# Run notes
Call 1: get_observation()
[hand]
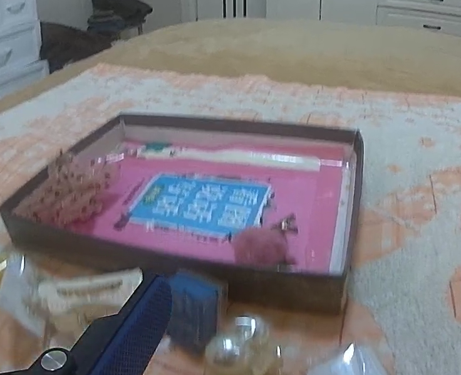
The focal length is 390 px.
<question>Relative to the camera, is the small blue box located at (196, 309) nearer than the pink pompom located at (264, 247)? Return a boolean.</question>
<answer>True</answer>
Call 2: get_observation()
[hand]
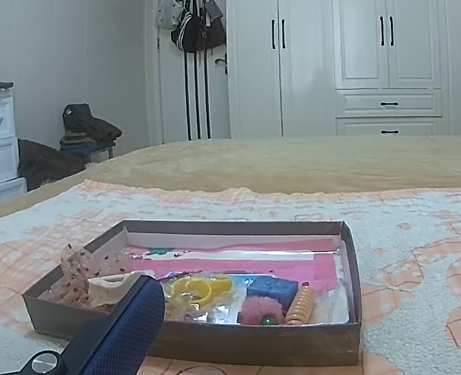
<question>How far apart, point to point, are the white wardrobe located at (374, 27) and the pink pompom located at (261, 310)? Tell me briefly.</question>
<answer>2705mm or so.</answer>
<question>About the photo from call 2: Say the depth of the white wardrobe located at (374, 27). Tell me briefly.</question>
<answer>About 2475mm.</answer>
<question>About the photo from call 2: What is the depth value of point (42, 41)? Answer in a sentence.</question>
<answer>That's 2208mm.</answer>
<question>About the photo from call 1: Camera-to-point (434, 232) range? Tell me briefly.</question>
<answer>About 288mm from the camera.</answer>
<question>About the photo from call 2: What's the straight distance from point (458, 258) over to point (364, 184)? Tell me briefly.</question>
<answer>Approximately 423mm.</answer>
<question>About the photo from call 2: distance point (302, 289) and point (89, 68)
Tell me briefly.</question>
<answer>Just about 2862mm.</answer>
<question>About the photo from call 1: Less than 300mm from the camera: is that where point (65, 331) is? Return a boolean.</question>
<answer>True</answer>
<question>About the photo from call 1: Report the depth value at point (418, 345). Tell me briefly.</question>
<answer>Roughly 199mm.</answer>
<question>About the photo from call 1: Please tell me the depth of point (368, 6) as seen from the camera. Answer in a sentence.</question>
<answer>The depth is 2323mm.</answer>
